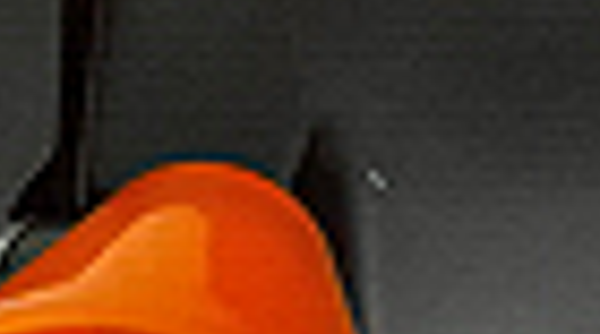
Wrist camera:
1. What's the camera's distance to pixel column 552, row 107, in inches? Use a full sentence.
The camera sees pixel column 552, row 107 at a depth of 16.9 inches.
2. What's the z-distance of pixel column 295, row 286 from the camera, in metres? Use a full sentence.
The distance from the camera to pixel column 295, row 286 is 0.162 metres.
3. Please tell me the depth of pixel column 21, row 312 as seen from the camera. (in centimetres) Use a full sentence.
The distance between the lens and pixel column 21, row 312 is 12.9 centimetres.
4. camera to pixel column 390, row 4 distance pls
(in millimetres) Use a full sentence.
Pixel column 390, row 4 lies at roughly 469 millimetres from the camera.
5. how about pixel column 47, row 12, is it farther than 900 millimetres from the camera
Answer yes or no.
No
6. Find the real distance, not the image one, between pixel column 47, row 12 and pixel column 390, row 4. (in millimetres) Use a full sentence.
The direct distance between pixel column 47, row 12 and pixel column 390, row 4 works out to 277 millimetres.
